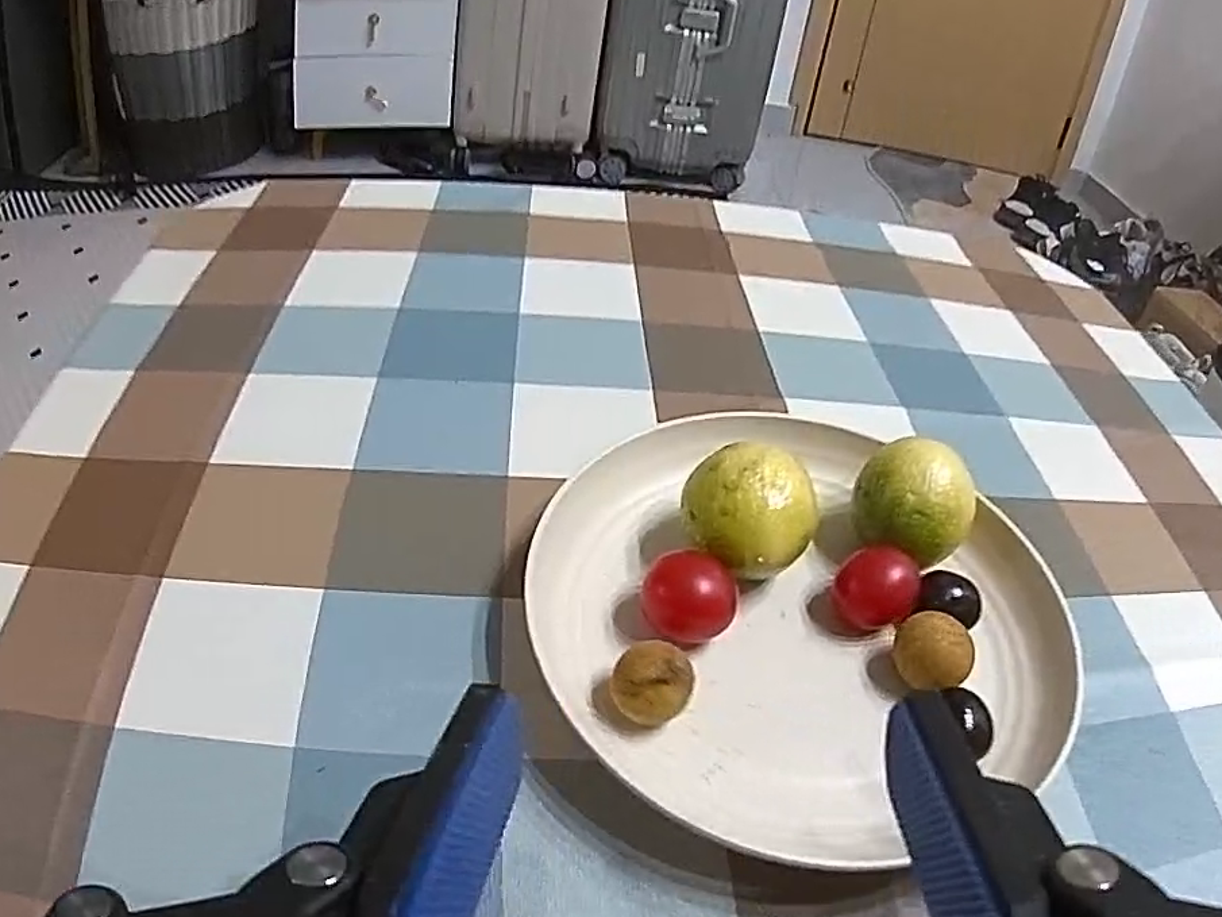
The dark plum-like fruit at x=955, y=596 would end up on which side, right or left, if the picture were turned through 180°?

Left.

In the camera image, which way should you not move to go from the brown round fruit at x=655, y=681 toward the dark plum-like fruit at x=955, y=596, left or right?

Left.

